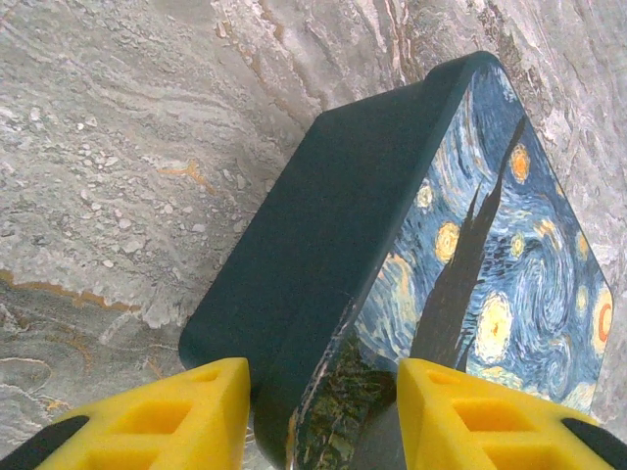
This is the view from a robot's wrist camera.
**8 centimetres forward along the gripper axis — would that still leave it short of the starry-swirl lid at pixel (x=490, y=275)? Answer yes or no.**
no

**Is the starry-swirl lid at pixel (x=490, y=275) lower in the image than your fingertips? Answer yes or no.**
no

